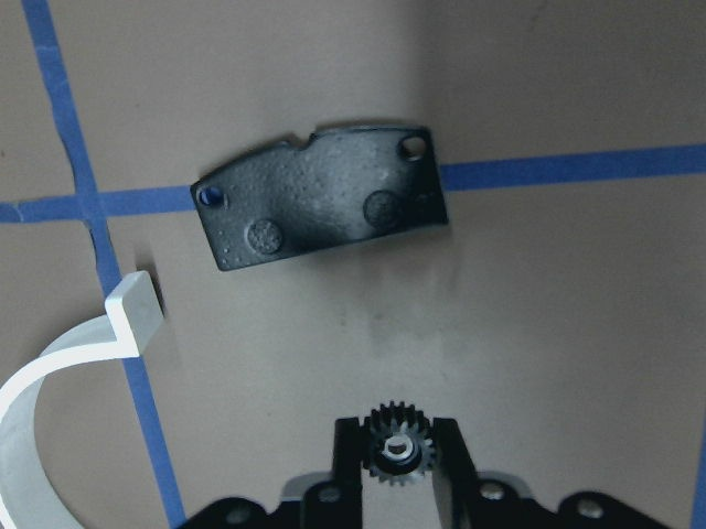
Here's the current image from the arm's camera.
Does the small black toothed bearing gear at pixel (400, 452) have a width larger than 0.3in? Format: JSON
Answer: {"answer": true}
